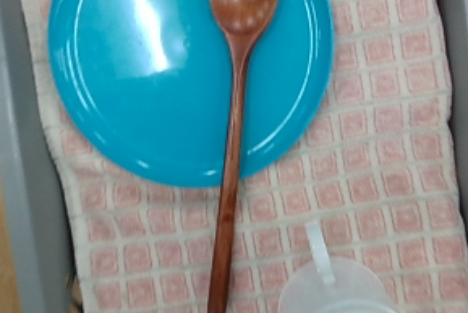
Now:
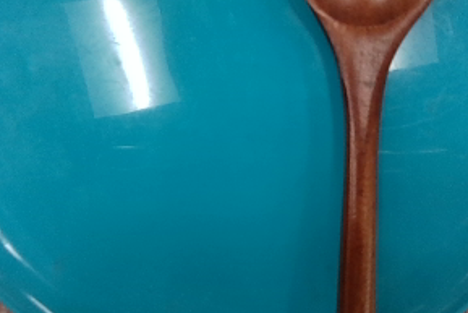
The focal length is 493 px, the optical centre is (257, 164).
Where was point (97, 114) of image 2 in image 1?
[131, 65]
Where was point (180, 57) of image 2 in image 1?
[166, 43]
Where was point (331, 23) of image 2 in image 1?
[227, 34]
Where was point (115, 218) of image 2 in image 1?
[136, 110]
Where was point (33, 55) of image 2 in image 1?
[105, 39]
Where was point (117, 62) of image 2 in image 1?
[140, 44]
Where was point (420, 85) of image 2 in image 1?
[266, 61]
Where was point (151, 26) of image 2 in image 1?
[155, 29]
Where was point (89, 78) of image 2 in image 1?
[128, 50]
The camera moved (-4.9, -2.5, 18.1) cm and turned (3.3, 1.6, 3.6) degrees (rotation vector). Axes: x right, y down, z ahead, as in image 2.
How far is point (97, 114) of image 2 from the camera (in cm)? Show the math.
Match in image 1: (131, 65)
Lens distortion: small
Corrected for the turn = (131, 65) rotated by (-3.3, -1.6, -3.6) degrees = (112, 102)
Disparity in x = 112 - 97 = 15 px
Pixels from centre = 112 - 257 = -145 px
Depth = (focal length × move right - pixels from centre × move ahead) / disparity = (493 × (-4.9) - (-145) × 18.1) / 15 = (-2415.7 - (-2624.5)) / 15 = 208.8 / 15 = 13.9 cm
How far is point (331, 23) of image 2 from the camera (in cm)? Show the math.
Match in image 1: (227, 34)
Lens distortion: small
Corrected for the turn = (227, 34) rotated by (-3.3, -1.6, -3.6) degrees = (207, 66)
Disparity in x = 207 - 331 = -124 px
Pixels from centre = 207 - 257 = -50 px
Depth = (focal length × move right - pixels from centre × move ahead) / disparity = (493 × (-4.9) - (-50) × 18.1) / (-124) = (-2415.7 - (-905)) / (-124) = -1510.7 / (-124) = 12.2 cm
